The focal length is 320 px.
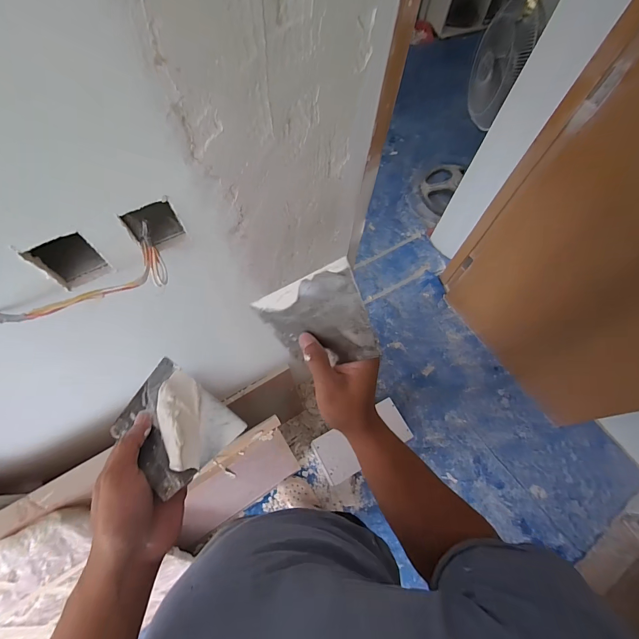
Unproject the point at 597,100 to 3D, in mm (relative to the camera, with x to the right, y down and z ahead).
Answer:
(725, -571, 841)

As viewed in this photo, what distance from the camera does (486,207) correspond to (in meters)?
1.333

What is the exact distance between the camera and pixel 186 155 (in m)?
0.343

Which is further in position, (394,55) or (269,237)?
(269,237)

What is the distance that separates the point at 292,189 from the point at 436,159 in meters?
2.265

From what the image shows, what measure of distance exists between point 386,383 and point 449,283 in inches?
24.74

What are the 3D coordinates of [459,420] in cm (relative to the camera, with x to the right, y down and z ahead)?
(66.4, 48.2, 153.4)

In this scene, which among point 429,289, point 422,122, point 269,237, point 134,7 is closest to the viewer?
point 134,7

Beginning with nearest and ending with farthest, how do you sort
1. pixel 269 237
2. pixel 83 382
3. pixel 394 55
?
1. pixel 394 55
2. pixel 269 237
3. pixel 83 382

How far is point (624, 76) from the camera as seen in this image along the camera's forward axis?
2.533 feet

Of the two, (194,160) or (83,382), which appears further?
(83,382)

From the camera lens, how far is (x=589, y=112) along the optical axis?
34.10 inches

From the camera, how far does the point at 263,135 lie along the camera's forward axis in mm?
377

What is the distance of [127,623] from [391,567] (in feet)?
1.416

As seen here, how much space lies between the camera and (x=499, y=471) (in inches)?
57.32

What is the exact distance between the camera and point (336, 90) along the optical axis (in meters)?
0.389

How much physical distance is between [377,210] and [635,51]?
1.303 metres

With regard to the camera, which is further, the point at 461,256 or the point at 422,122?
the point at 422,122

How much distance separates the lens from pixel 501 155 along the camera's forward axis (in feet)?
3.941

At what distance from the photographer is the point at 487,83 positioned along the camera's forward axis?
1419 millimetres

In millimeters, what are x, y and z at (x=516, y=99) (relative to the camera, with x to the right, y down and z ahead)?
(676, -755, 1106)

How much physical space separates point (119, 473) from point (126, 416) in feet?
0.244

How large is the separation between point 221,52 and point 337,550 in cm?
55.6
